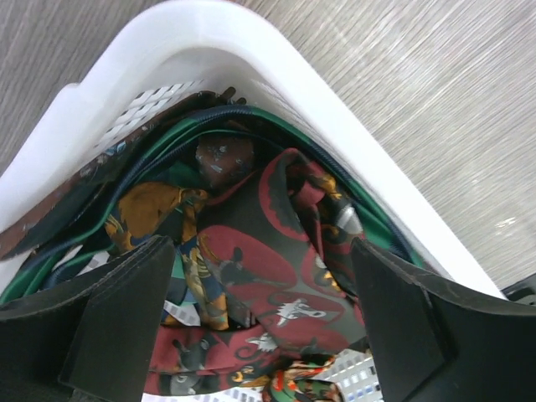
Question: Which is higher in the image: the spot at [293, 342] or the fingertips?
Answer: the fingertips

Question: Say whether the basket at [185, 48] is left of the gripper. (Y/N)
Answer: Y

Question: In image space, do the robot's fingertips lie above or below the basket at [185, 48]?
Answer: below

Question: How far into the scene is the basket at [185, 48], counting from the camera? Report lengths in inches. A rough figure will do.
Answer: 4 inches

